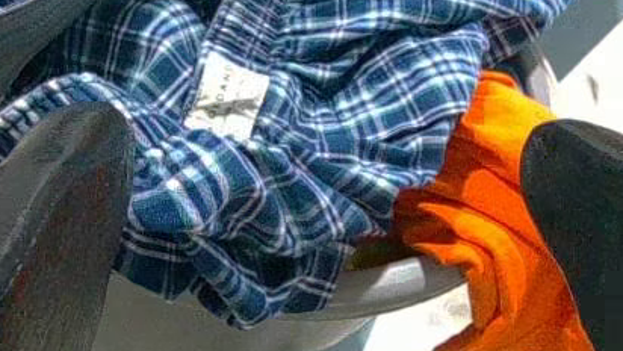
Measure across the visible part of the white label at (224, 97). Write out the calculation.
Physical size ≈ 2.4 cm
Endpoints: (199, 89), (259, 109)
Apparent size = √((259 - 199)² + (109 - 89)²) = 63 px
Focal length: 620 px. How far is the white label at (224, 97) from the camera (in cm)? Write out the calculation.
Distance from the camera = focal length · physical size / apparent size = 620 · 2.4 / 63 = 23.6 cm
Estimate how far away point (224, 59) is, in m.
0.236
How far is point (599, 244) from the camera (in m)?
0.083
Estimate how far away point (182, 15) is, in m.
0.253
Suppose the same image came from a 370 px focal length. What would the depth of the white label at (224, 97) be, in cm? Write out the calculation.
Distance from the camera = focal length · physical size / apparent size = 370 · 2.4 / 63 = 14.1 cm
